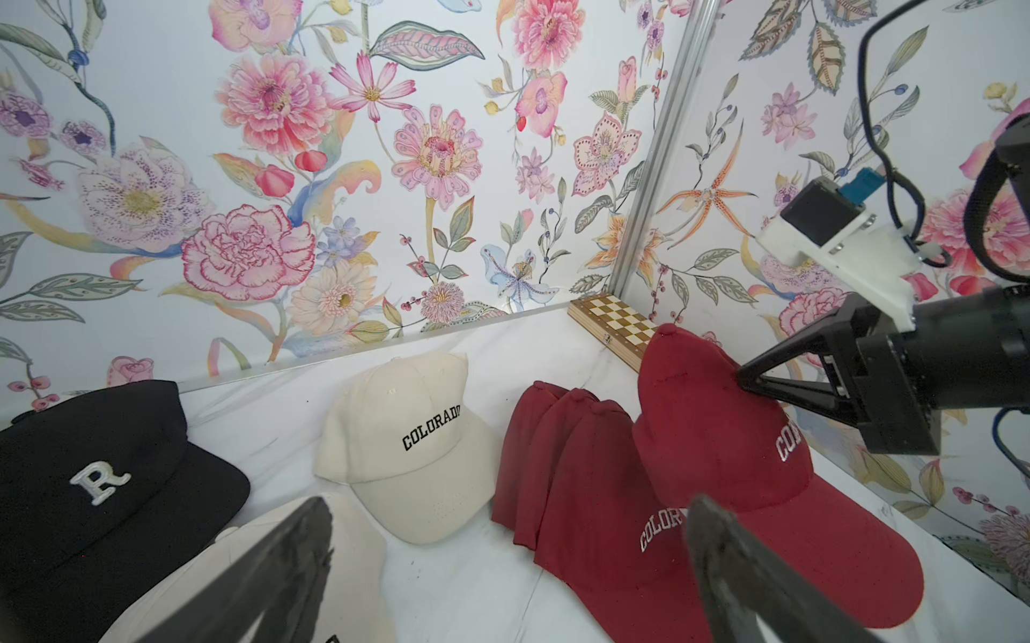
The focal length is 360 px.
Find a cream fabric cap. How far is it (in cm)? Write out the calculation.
Position in the image: (405, 445)
Edges: (350, 384), (492, 495)
Size in pixels = √((492 − 350)² + (495 − 384)²) = 180 px
True size ≈ 20.4 cm
Depth = focal length × true size ÷ size in pixels = 360 × 20.4 ÷ 180 = 40.8 cm
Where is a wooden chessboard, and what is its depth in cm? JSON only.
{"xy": [613, 322], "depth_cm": 73.4}
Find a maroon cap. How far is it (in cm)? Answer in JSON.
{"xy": [609, 545], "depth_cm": 34.4}
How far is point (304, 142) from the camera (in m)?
0.480
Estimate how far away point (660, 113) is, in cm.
76.0
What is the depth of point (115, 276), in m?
0.439
